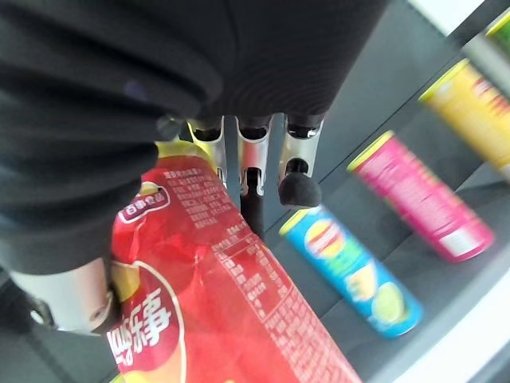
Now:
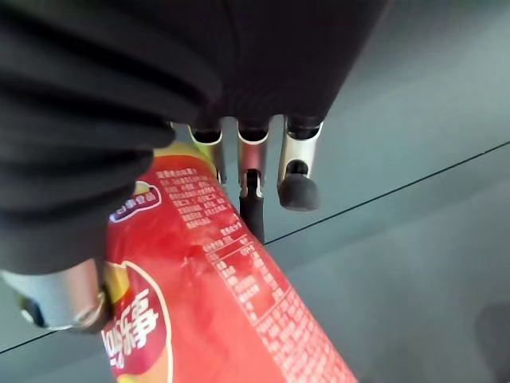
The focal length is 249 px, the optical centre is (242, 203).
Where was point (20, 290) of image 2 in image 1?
on the gripper
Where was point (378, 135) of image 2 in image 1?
[330, 140]
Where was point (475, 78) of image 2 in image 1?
[372, 87]
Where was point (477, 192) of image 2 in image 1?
hidden
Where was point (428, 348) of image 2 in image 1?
[386, 240]
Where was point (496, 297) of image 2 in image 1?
hidden
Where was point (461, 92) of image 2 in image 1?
[367, 99]
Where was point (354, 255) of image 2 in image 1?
[338, 210]
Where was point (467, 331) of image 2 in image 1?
[402, 225]
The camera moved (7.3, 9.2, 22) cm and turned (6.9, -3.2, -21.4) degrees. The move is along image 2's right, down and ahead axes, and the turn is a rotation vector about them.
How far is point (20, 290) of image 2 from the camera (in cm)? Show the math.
In image 1: it moves with the camera, so can't triangulate
Estimated depth: about 6.4 cm
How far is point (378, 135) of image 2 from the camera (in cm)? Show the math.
In image 1: (330, 140)
Lens distortion: small
Without the rotation = (330, 140) rotated by (-6.9, 3.2, 21.4) degrees = (356, 208)
Disparity in y = 208 - 135 = 73 px
Pixels from centre = 208 - 203 = 5 px
Depth = (focal length * move down - pixels from centre * move ahead) / disparity = (249 * 9.2 - 5 * 22) / 73 = (2290.8 - 110) / 73 = 2180.8 / 73 = 29.9 cm
